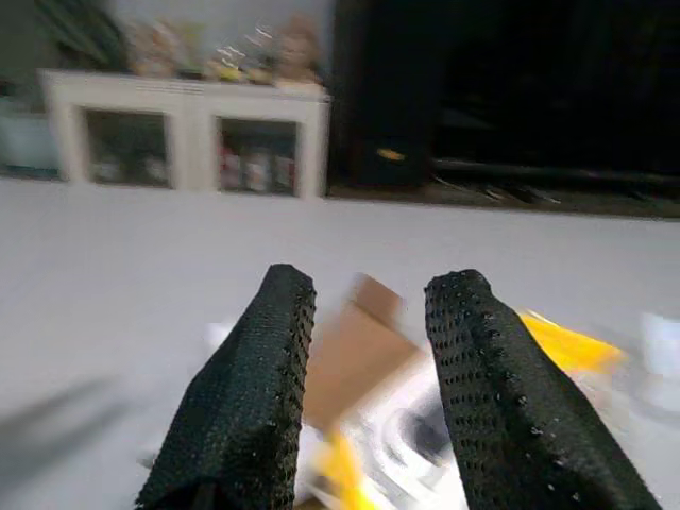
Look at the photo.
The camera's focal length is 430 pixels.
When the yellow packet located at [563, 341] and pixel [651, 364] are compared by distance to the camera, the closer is the yellow packet located at [563, 341].
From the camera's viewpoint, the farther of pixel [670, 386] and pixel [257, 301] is pixel [670, 386].
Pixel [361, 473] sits 21.7 cm from the camera.
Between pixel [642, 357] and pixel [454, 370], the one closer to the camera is pixel [454, 370].
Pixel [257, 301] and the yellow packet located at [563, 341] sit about 27.0 cm from each other.
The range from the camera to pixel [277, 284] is 9.1 cm.
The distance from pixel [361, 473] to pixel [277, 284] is 16.6 cm.
